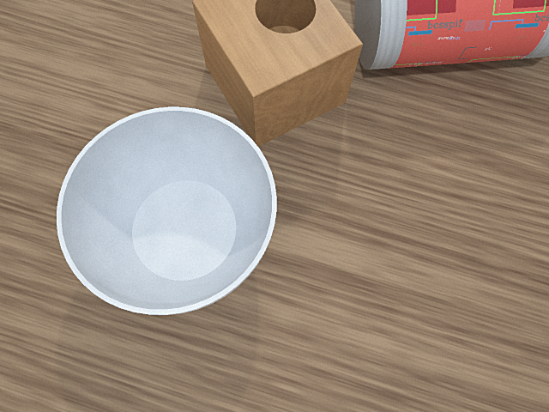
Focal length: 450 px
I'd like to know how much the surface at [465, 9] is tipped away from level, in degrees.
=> 40
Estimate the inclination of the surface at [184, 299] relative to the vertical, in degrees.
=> 27
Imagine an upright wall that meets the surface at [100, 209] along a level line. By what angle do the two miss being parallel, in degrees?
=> 29
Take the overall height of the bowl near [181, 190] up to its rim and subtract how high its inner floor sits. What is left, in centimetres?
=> 4.8
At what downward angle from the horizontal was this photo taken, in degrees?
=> 71
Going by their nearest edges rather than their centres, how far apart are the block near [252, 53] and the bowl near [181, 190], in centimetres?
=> 1.6
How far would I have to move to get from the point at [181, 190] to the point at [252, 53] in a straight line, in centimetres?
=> 9.2
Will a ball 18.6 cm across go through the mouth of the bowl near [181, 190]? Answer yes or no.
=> No
